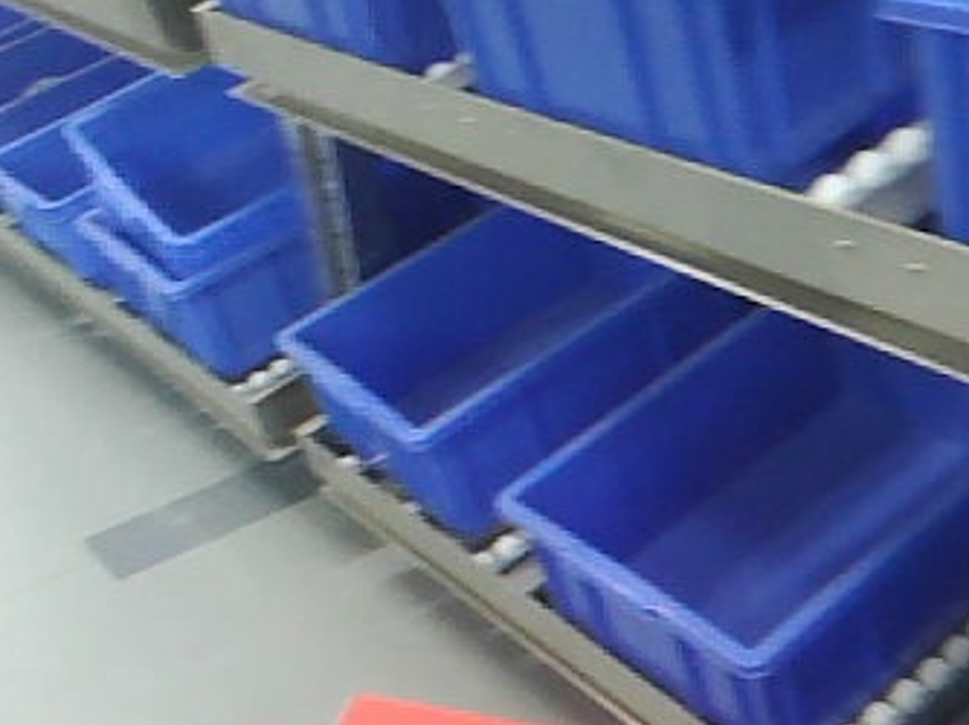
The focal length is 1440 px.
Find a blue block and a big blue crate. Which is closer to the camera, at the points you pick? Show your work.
Blue block: at (488, 346), depth ≈ 180.4 cm
Big blue crate: at (805, 506), depth ≈ 143.2 cm
Compare the depths: 143.2 < 180.4
Answer: big blue crate
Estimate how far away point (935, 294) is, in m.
0.860
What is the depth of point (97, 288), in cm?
219.8
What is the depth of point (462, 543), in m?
1.530
